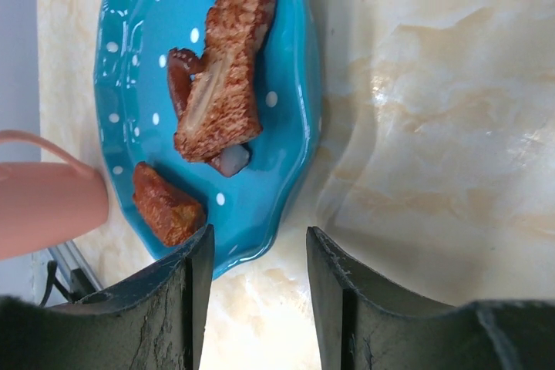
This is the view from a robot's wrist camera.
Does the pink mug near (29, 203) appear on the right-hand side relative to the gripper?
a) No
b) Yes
a
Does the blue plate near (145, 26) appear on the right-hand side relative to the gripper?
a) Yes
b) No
b
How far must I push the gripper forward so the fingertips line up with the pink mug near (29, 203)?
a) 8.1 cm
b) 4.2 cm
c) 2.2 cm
a
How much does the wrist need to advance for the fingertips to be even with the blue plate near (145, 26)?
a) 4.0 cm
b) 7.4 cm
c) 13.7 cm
c
